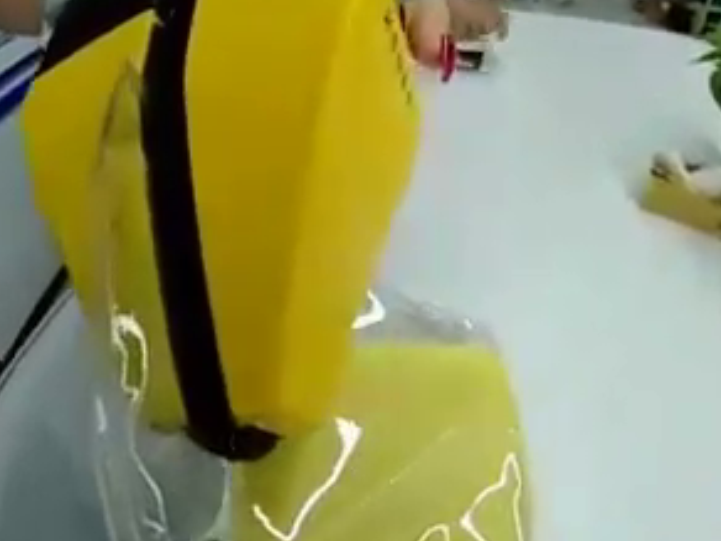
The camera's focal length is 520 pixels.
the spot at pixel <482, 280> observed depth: 0.55m
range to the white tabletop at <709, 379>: 0.42m
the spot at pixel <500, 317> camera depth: 0.50m
